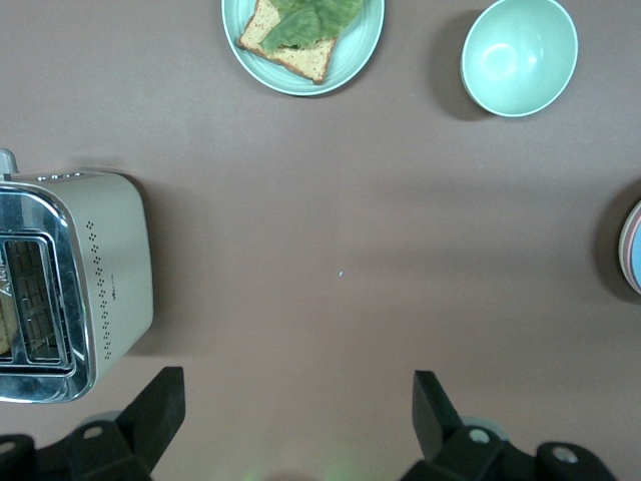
[INFO] the spot at pixel (x=128, y=134) distance from viewpoint: 0.533 meters
[INFO] the spot at pixel (x=472, y=262) depth value: 0.573 meters
[INFO] camera-to-spot at pixel (x=312, y=299) distance: 0.590 meters
[INFO] the spot at pixel (x=142, y=291) depth: 0.539 meters
[INFO] camera-to-spot at pixel (x=177, y=233) distance: 0.568 meters
[INFO] the spot at pixel (x=473, y=355) observed depth: 0.611 meters
[INFO] range to the spot at pixel (x=512, y=384): 0.623 meters
